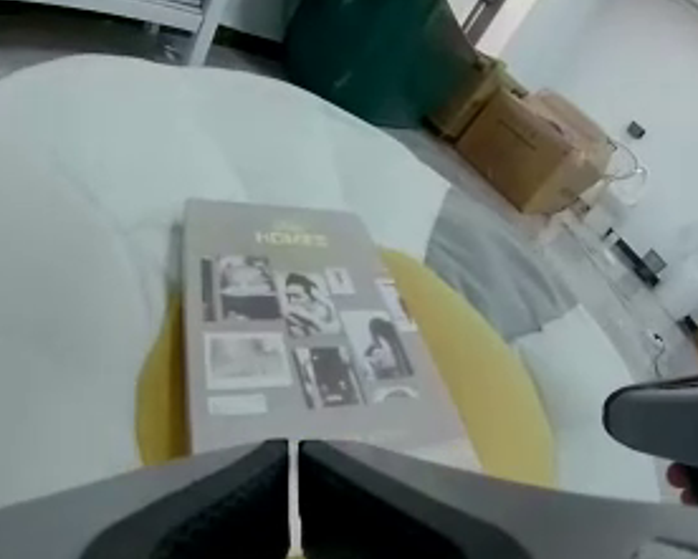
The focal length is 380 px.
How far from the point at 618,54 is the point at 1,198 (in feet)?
15.638

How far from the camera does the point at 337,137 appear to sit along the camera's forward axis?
23.05 inches

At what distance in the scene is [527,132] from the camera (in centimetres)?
188.6

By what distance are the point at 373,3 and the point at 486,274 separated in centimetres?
106.9

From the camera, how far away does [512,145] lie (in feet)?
6.377

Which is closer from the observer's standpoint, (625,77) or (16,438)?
(16,438)

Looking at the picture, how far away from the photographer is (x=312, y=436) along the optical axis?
0.642 ft

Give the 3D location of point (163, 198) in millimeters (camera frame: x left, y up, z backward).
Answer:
(167, 73, -315)

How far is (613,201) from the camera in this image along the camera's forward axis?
314.2cm

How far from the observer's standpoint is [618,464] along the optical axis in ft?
1.094

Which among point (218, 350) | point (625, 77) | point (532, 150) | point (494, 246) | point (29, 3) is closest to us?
point (218, 350)

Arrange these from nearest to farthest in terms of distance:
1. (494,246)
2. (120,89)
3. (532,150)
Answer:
(120,89)
(494,246)
(532,150)

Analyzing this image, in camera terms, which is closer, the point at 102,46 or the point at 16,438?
the point at 16,438

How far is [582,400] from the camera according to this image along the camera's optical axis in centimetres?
39.8

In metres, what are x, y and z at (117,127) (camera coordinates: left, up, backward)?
(0.226, 0.151, -0.319)

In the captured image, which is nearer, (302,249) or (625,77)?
(302,249)

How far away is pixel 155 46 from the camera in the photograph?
3.419 feet

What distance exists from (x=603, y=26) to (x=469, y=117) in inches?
110.46

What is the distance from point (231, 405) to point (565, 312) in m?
0.532

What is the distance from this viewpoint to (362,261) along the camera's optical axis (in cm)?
31.9

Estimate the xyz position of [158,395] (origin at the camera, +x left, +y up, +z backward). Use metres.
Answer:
(0.106, -0.067, -0.194)

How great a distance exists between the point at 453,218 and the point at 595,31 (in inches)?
169.57

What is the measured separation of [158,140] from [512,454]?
17.52 inches
